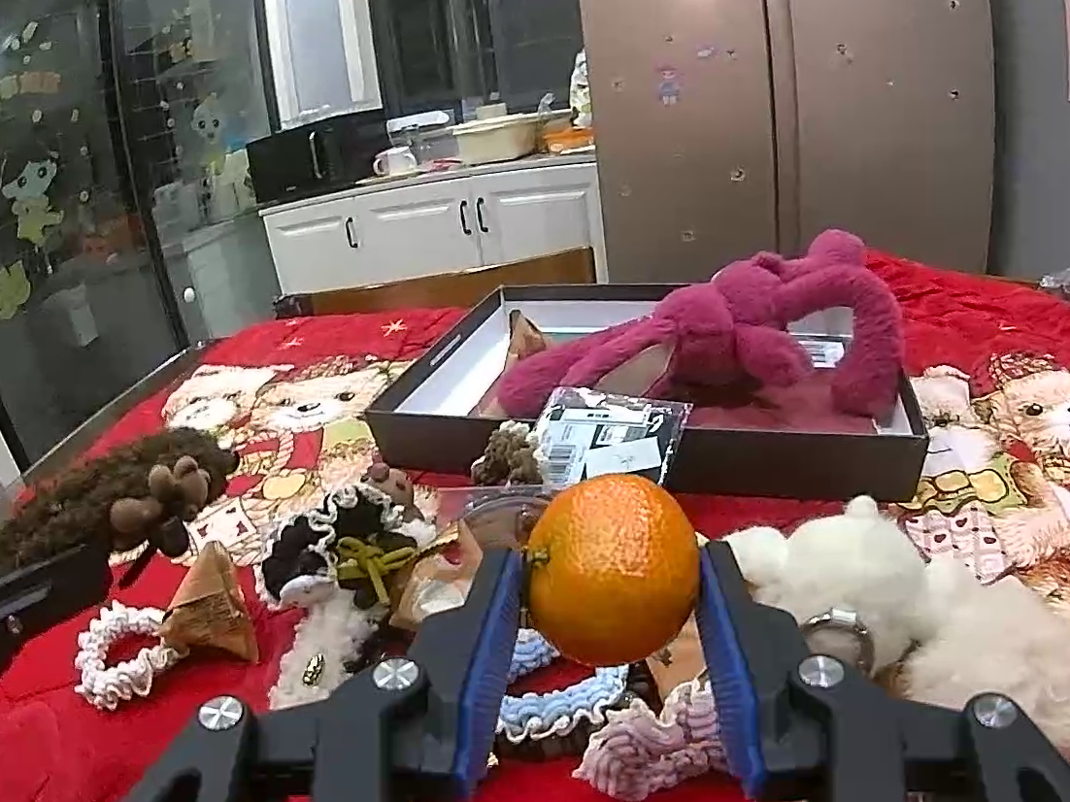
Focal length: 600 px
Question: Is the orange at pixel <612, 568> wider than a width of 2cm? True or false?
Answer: True.

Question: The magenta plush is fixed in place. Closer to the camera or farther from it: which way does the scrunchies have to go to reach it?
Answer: Farther.

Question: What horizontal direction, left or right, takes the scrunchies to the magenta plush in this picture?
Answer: Right.

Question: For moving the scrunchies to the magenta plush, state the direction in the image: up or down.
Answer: Up.

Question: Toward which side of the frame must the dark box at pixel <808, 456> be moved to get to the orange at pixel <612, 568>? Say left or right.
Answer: Left.

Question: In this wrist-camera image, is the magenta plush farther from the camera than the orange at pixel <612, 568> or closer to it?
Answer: Farther.

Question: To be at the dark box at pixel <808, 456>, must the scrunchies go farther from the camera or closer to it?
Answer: Farther.

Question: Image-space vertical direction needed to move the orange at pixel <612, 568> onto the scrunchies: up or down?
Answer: Down.

